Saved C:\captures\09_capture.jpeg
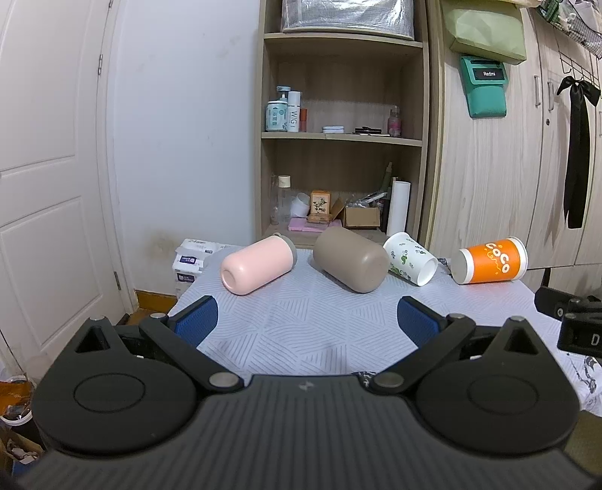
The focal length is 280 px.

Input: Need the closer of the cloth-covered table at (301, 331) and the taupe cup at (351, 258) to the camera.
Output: the cloth-covered table
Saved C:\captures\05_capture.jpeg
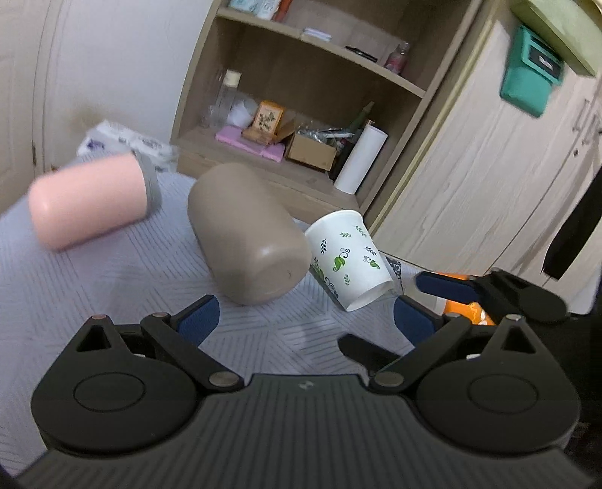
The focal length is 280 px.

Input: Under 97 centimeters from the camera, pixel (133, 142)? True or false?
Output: true
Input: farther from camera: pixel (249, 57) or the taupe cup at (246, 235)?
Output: pixel (249, 57)
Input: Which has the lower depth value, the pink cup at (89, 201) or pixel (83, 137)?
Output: the pink cup at (89, 201)
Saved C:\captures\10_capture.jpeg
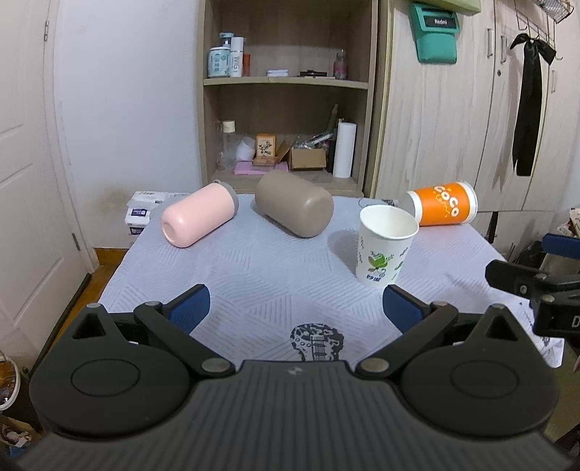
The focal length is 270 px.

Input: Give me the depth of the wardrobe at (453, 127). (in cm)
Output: ~65.6 centimeters
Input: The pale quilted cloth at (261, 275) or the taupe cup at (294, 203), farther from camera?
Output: the taupe cup
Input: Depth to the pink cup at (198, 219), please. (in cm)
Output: ~33.4 centimeters
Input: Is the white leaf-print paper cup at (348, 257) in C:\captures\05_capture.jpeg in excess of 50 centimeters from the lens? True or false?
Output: false
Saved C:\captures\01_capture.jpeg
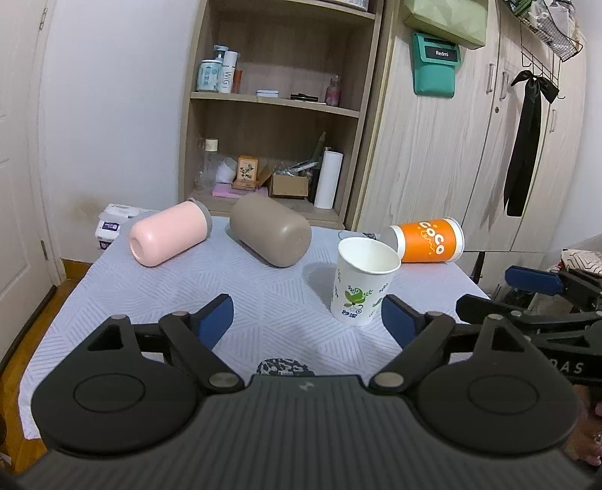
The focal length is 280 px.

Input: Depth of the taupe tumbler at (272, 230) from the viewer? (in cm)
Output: ~33.9 centimeters
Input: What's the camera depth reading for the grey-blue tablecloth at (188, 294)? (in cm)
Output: ~27.8 centimeters
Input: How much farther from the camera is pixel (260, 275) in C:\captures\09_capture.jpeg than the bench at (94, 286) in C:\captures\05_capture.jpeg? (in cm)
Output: 22.1 centimeters
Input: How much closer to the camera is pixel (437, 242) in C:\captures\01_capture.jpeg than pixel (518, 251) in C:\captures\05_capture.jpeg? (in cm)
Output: 20.0 centimeters
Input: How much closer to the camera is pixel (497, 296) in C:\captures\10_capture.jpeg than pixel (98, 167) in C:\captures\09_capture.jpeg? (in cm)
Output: 76.0 centimeters
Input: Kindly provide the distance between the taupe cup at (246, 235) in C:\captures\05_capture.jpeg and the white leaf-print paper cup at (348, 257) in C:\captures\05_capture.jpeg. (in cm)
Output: ~9.6 centimeters
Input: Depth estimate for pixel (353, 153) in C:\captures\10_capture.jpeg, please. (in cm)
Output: ~82.4 centimeters
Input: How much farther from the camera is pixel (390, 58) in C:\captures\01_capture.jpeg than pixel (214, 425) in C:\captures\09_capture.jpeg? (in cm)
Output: 54.6 centimeters
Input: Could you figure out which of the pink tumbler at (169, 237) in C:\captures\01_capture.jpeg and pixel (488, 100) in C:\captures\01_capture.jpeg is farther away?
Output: pixel (488, 100) in C:\captures\01_capture.jpeg
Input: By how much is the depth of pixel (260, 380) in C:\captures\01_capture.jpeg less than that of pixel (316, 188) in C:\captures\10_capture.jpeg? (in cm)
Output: 29.7 centimeters
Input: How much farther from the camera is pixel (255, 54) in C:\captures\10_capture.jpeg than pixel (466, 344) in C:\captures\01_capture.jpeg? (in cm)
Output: 74.1 centimeters
